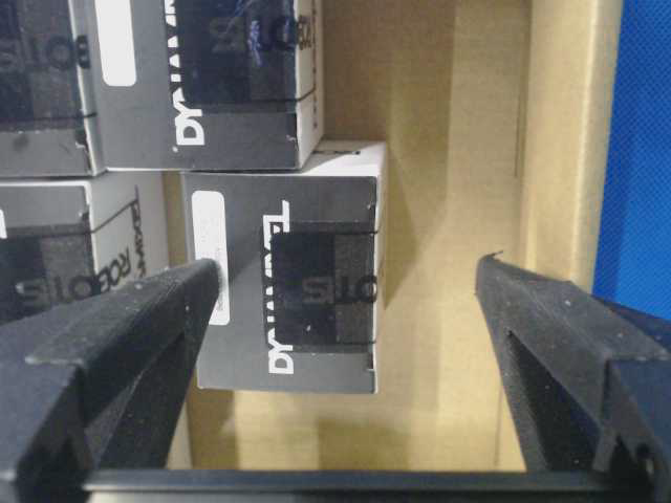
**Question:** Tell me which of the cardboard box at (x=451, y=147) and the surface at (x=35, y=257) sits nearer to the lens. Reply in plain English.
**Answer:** I'd say the surface at (x=35, y=257).

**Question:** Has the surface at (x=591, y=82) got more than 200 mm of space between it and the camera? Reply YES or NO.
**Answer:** NO.

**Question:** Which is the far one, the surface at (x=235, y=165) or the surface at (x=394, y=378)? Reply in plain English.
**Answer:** The more distant is the surface at (x=394, y=378).

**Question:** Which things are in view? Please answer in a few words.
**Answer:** Small printed boxes, a cardboard container, black gripper fingers and a blue surface.

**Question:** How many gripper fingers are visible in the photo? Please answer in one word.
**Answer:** Two

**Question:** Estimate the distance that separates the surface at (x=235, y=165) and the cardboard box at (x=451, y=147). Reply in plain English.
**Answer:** My estimate is 77 mm.

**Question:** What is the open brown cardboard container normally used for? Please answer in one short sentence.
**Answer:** It is normally used for storing or transporting items.

